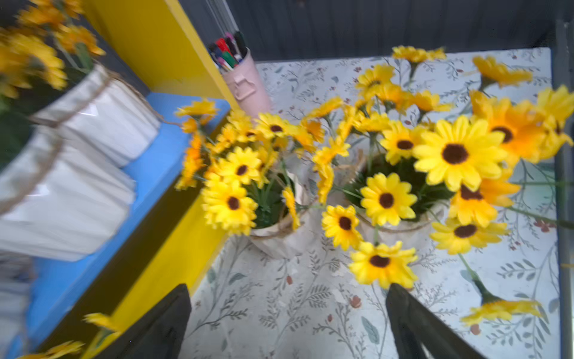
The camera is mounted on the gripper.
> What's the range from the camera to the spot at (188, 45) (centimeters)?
21.5 cm or so.
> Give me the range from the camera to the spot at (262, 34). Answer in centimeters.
It's 63.0 cm away.
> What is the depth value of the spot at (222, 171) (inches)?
It's 7.1 in away.
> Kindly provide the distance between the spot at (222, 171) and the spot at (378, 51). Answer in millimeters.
~504 mm
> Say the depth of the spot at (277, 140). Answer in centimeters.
Roughly 18.1 cm from the viewpoint.
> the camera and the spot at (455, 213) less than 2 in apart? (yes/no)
no
